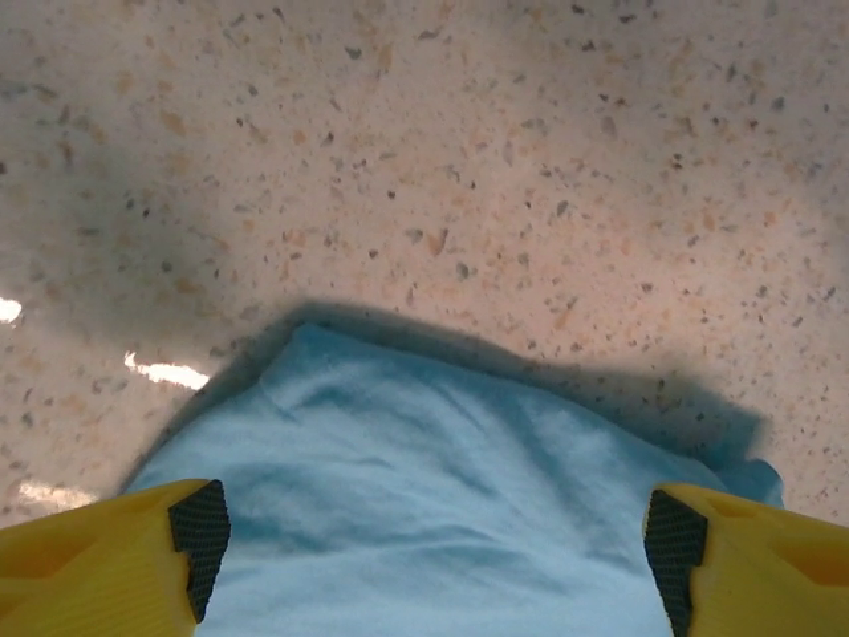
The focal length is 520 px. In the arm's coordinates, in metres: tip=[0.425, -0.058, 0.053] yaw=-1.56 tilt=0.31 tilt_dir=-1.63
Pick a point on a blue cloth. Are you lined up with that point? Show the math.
Blue cloth: pixel (425, 518)
Going straight down, the gripper lands at: (395, 416)
Error right in the image ≈ 0.007 m
Error up in the image ≈ -0.038 m
Image right, in the arm's axes = (cos(yaw), sin(yaw)) = (cos(-1.56), sin(-1.56)) = (0.011, -1.000)
Image up, in the arm's axes = (-sin(yaw), cos(yaw)) = (1.000, 0.011)
Move = error right × image right + error up × image up = 0.007 × (0.011, -1.000) + (-0.038) × (1.000, 0.011) = (-0.038, -0.007) m
Goal = tip + move = (0.425, -0.058) + (-0.038, -0.007) = (0.387, -0.065) m
Length of the move = √((-0.038)² + (-0.007)²) = 0.039 m
Lined up (within 0.02 m)? 0.039 ≥ 0.02, so no
